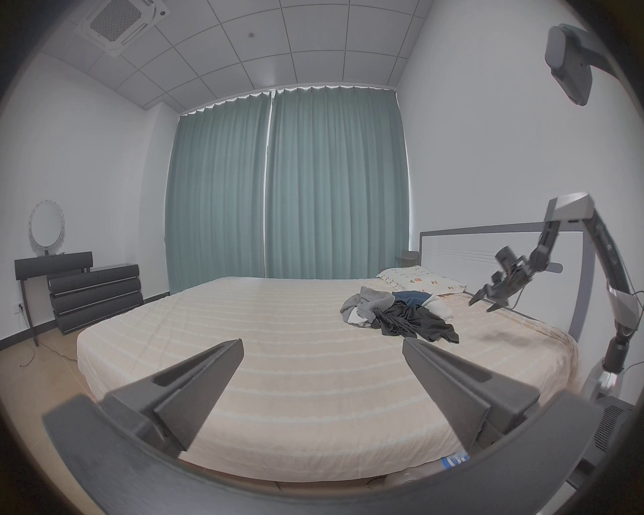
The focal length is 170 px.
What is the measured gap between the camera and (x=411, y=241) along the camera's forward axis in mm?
1885

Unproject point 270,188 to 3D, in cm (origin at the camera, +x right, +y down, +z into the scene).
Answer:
(-60.8, -81.6, 193.0)

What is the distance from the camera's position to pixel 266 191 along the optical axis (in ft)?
6.34

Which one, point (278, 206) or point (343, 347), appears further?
point (278, 206)

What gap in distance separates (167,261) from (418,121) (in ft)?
12.21

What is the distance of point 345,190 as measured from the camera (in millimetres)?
1906

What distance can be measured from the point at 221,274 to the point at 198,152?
1.78 metres

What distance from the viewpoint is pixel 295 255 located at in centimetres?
199.7

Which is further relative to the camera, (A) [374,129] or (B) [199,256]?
(B) [199,256]

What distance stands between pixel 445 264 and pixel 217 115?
3.35 meters

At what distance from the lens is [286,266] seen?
2.01 meters

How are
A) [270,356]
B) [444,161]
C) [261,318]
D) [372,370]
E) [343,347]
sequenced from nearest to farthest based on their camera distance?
[372,370]
[270,356]
[343,347]
[261,318]
[444,161]

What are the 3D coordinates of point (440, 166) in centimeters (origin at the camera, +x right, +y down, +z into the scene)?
(101.3, -77.1, 119.9)

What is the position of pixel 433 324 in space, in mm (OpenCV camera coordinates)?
(448, 270, 593)

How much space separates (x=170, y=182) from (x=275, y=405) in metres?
3.09

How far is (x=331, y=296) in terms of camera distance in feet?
3.70

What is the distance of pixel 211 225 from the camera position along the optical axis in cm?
200.3

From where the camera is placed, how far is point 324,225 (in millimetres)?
1953

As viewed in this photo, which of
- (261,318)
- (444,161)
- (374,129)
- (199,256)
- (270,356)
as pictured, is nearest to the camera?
(270,356)

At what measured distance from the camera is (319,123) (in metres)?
1.83

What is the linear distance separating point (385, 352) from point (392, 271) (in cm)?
109.5

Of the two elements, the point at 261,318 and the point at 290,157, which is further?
the point at 290,157

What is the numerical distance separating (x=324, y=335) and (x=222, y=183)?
7.275 ft
